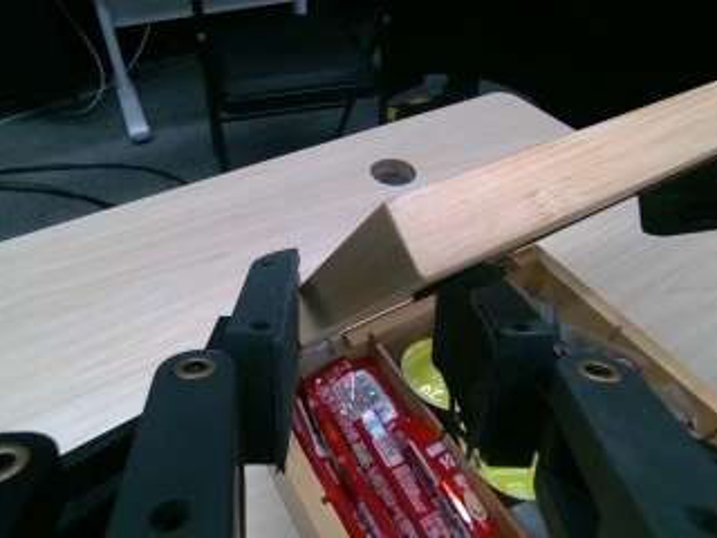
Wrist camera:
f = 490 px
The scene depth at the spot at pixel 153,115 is 178 cm.
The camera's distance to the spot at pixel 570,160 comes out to 9 cm.
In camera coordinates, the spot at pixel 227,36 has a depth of 125 cm.
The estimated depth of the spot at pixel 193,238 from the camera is 45 cm.
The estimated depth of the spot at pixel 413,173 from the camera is 54 cm.
